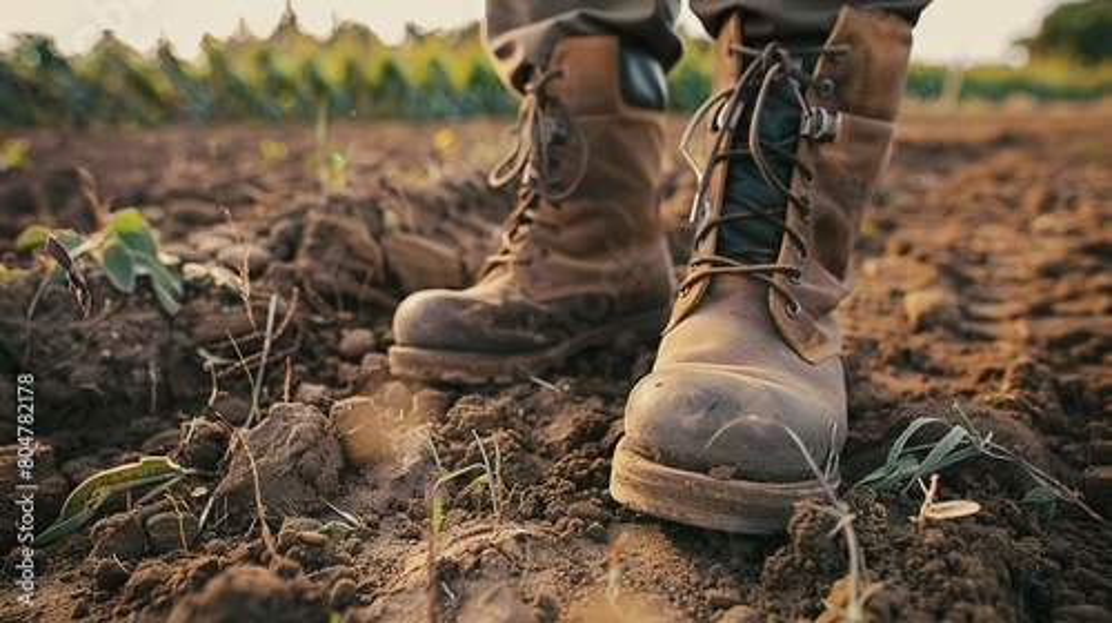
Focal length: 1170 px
Operator: Which is further off, the boot toe cap @ (730, 423) or the spot at pixel (241, 366)?
a: the boot toe cap @ (730, 423) b: the spot at pixel (241, 366)
Robot: b: the spot at pixel (241, 366)
Operator: Depth estimate for the green plant in soil @ (961, 450), please.
a: 34cm b: 9cm c: 18cm d: 66cm
Robot: d: 66cm
Operator: How far from the camera would you say the boot sole @ (517, 359) is?
a: 83cm b: 47cm
Robot: a: 83cm
Operator: Looking at this photo, what's the depth of the spot at pixel (699, 345)?
a: 133cm b: 34cm c: 68cm d: 262cm
Robot: c: 68cm
Operator: If I'm looking through this camera, how far away is the brown leather boot @ (559, 232)?
a: 85cm b: 125cm c: 182cm
Robot: a: 85cm
Operator: Distance from camera: which is greater, the spot at pixel (12, 299) or the spot at pixel (739, 210)?
a: the spot at pixel (739, 210) b: the spot at pixel (12, 299)
Robot: b: the spot at pixel (12, 299)
